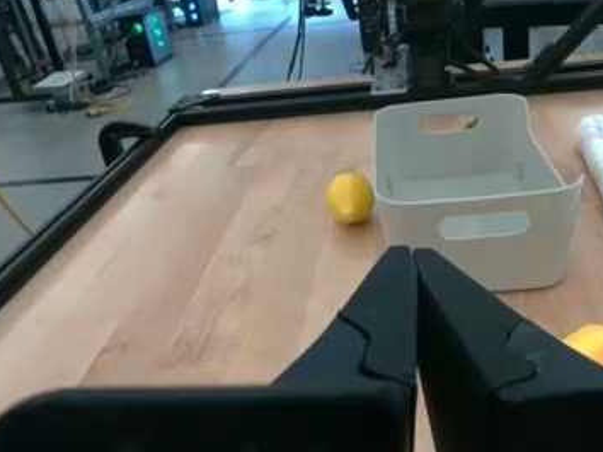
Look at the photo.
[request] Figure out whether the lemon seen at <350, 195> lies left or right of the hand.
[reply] Left
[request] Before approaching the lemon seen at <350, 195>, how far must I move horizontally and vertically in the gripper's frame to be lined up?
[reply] Left: 2.6 centimetres, down: 11.8 centimetres
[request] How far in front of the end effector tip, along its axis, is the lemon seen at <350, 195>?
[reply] Approximately 34.6 centimetres
